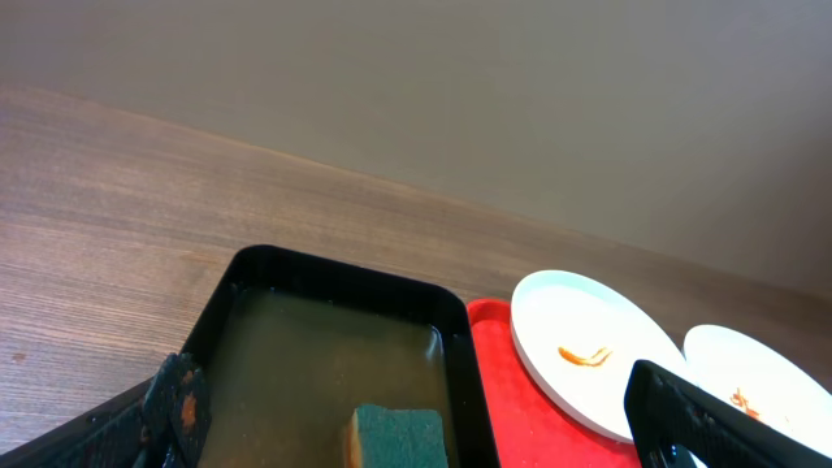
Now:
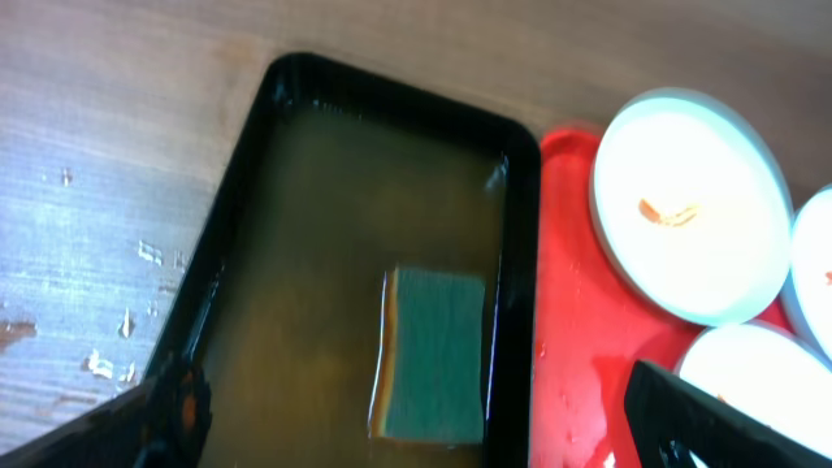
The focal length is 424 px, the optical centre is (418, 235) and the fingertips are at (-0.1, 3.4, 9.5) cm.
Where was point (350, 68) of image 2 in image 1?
[303, 254]
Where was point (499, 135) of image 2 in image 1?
[429, 302]
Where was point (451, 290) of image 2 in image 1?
[410, 423]
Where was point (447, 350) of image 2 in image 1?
out of view
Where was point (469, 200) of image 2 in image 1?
[412, 359]
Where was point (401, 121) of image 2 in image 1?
[345, 299]
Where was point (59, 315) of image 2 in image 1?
out of view
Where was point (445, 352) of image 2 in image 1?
out of view
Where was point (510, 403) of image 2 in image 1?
out of view
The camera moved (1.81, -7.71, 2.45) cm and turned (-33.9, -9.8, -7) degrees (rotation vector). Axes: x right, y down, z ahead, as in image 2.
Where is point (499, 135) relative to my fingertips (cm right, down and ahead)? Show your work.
Same point in image 1: (429, 302)
Lens distortion: small
Without the rotation = (429, 302) rotated by (33.9, 9.8, 7) degrees = (517, 43)
Parallax in y = 43 − 135 = -92 px
Pixels from centre = 43 − 235 = -192 px
Depth = (focal length × move down − pixels from centre × move ahead) / parallax = (424 × (-7.71) − (-192) × 2.45) / (-92) = (-3269.04 − (-470.4)) / (-92) = -2798.64 / (-92) = 30.4 cm
Right of the camera = (x − centre x) × depth / focal length = (499 − 418) × 30.4 / 424 = 5.8 cm
Down from the camera = (y − centre y) × depth / focal length = (135 − 235) × 30.4 / 424 = -7.2 cm
From the fingertips = (right, down, depth) − fingertips = (5.8, -7.2, 30.4) − (-0.1, 3.4, 9.5) = (5.9, -10.6, 20.9) cm
Between the fingers? no
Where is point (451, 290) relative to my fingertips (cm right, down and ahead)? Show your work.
Same point in image 1: (410, 423)
Lens distortion: small
Without the rotation = (410, 423) rotated by (33.9, 9.8, 7) degrees = (477, 163)
Parallax in y = 163 − 290 = -127 px
Pixels from centre = 163 − 235 = -72 px
Depth = (focal length × move down − pixels from centre × move ahead) / parallax = (424 × (-7.71) − (-72) × 2.45) / (-127) = (-3269.04 − (-176.4)) / (-127) = -3092.64 / (-127) = 24.4 cm
Right of the camera = (x − centre x) × depth / focal length = (451 − 418) × 24.4 / 424 = 1.9 cm
Down from the camera = (y − centre y) × depth / focal length = (290 − 235) × 24.4 / 424 = 3.2 cm
From the fingertips = (right, down, depth) − fingertips = (1.9, 3.2, 24.4) − (-0.1, 3.4, 9.5) = (2.0, -0.2, 14.9) cm
Between the fingers? no
